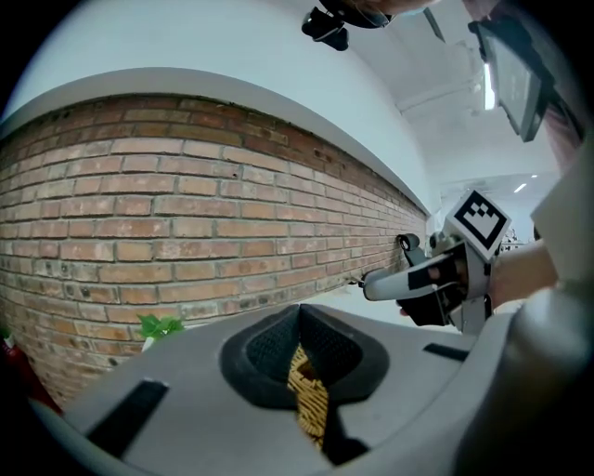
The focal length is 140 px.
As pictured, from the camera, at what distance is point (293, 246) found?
49.5cm

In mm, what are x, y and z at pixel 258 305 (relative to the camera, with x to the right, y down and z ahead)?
(-126, 220, 415)

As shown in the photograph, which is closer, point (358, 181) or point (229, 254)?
point (229, 254)

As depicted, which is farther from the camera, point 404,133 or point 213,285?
point 404,133

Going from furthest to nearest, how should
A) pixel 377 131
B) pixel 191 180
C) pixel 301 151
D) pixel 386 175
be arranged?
1. pixel 386 175
2. pixel 377 131
3. pixel 301 151
4. pixel 191 180

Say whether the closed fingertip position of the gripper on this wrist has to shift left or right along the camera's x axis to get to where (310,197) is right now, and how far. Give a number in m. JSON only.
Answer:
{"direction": "right", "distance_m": 0.042}

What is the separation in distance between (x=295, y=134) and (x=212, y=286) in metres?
0.624

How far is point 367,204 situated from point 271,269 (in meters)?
0.688

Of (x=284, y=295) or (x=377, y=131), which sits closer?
(x=284, y=295)

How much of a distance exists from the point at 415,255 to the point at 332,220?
0.931 metres

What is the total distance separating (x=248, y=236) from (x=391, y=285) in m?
0.374

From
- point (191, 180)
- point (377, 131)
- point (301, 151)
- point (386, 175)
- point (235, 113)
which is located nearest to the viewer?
point (191, 180)

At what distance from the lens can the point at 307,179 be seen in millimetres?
535

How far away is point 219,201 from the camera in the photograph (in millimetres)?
357

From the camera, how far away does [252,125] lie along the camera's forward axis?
401mm

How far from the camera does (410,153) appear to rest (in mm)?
1141

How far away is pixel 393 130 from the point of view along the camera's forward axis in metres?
0.872

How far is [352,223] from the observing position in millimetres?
698

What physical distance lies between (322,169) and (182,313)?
72.4cm

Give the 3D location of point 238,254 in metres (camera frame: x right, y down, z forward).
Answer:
(-0.171, 0.050, 0.387)

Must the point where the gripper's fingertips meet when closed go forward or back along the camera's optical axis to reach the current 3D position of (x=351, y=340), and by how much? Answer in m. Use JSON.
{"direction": "back", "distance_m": 0.055}

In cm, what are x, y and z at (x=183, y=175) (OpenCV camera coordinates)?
(-30.8, -16.6, 29.7)

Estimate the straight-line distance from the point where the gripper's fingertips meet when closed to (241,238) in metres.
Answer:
0.336

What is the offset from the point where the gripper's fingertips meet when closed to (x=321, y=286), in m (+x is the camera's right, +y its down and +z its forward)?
(0.093, 0.159, 0.462)

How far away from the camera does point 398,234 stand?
1140 mm

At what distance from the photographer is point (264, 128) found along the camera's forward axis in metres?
0.424

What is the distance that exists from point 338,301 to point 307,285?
0.431 ft
